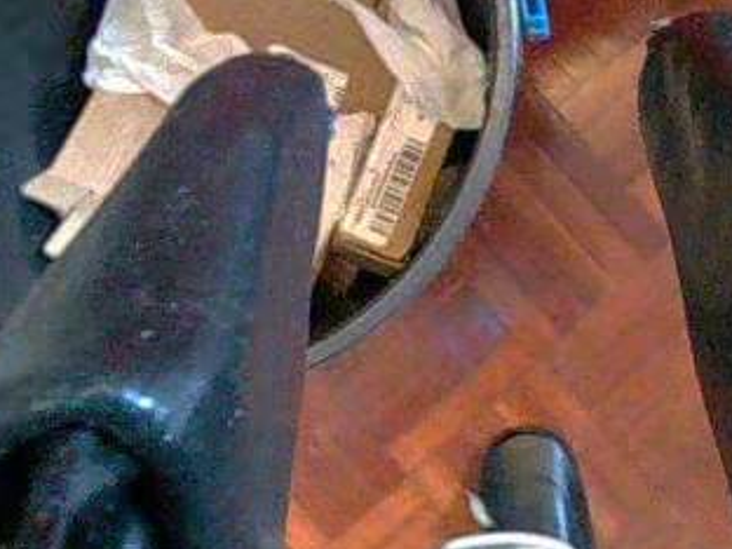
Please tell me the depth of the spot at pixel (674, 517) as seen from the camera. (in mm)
Roughly 639 mm
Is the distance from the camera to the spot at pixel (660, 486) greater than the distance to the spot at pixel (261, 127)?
Yes
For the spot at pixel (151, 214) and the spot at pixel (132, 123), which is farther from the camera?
The spot at pixel (132, 123)
